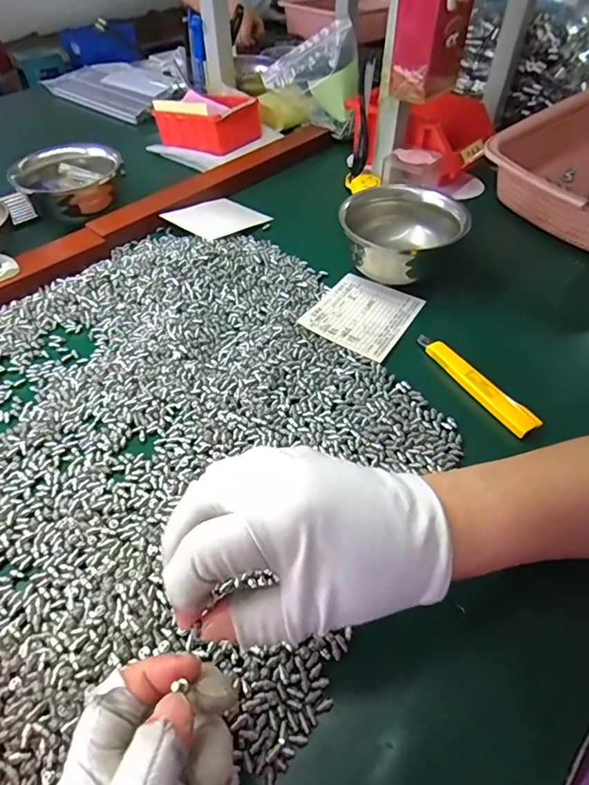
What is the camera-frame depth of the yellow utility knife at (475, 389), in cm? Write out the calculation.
Edges: (419, 335), (531, 430)
Real size across the line of sight ≈ 12.5 cm
Apparent size = √((531 − 419)² + (430 − 335)²) = 147 px
Focal length ≈ 460 px
Depth = focal length × real size ÷ apparent size = 460 × 12.5 ÷ 147 = 39.1 cm
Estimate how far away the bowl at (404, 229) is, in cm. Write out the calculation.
Edges: (338, 222), (471, 222)
Real size across the line of sight ≈ 14.1 cm
Apparent size = 471 − 338 = 133 px
Depth = focal length × real size ÷ apparent size = 460 × 14.1 ÷ 133 = 48.8 cm
